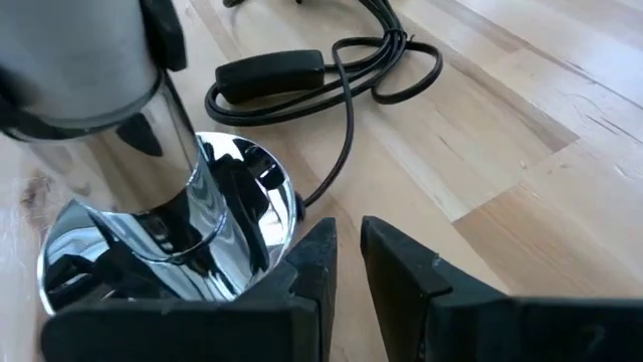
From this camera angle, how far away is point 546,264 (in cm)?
12.7

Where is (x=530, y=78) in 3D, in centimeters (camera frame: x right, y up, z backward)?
(12.3, 6.1, -19.2)

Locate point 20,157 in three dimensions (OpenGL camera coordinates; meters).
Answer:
(-0.178, 0.015, -0.192)

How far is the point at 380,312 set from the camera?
8.8 cm

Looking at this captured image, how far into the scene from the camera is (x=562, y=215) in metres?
0.14

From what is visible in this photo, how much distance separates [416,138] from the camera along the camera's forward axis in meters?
0.17

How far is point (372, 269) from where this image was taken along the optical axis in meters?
0.09

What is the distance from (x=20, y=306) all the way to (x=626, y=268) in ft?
0.80

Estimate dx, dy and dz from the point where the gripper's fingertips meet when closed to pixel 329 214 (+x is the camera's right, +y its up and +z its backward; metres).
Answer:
(-0.007, 0.003, -0.043)

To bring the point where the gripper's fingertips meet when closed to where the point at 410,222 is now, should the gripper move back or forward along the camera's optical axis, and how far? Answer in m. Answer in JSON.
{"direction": "forward", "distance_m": 0.036}

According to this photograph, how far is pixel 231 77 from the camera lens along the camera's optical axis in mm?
195

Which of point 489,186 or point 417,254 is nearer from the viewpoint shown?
point 417,254

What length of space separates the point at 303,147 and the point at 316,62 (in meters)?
0.06

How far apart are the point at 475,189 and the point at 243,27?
0.21 meters

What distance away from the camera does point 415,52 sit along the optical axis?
0.22 metres

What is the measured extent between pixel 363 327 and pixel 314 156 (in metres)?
0.09

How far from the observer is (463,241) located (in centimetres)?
13.7

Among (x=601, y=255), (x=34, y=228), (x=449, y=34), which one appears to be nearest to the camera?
(x=601, y=255)

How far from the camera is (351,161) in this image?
0.17 m

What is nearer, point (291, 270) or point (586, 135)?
point (291, 270)

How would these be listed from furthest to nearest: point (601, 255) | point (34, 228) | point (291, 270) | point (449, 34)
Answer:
point (449, 34)
point (34, 228)
point (601, 255)
point (291, 270)

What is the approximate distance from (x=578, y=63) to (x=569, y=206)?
10.9 centimetres

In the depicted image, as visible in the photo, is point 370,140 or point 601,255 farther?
point 370,140

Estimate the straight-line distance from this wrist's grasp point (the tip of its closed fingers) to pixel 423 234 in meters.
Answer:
0.05

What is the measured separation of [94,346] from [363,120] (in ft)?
0.55

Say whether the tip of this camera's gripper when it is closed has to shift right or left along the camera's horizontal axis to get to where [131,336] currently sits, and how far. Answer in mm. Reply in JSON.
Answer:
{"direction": "left", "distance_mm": 31}

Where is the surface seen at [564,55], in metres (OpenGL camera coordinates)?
(0.150, 0.078, -0.202)
